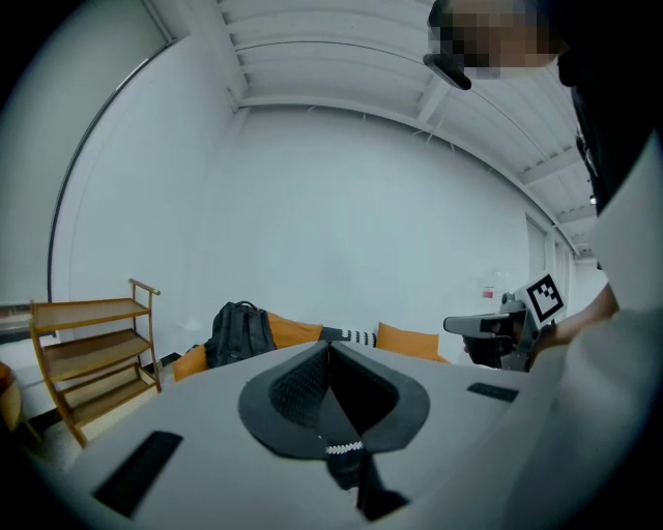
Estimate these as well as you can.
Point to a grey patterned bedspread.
I can't answer that: there isn't a grey patterned bedspread in the photo.
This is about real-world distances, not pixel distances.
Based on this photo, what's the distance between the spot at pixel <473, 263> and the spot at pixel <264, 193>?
2018mm.
